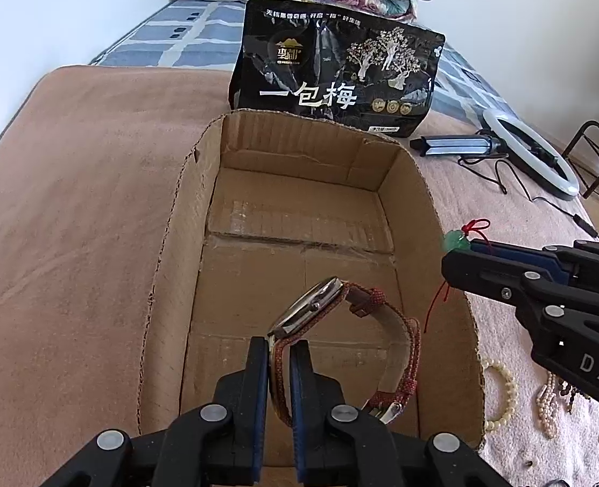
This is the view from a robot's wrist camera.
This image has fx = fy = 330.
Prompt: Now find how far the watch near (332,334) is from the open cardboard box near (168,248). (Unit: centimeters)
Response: ~12.1 centimeters.

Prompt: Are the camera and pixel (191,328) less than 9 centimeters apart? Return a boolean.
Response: False

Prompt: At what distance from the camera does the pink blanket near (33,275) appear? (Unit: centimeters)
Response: ~19.1 centimeters.

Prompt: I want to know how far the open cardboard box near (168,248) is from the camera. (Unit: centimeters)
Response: ~16.7 centimeters.

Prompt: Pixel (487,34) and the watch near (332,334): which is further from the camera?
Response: Pixel (487,34).

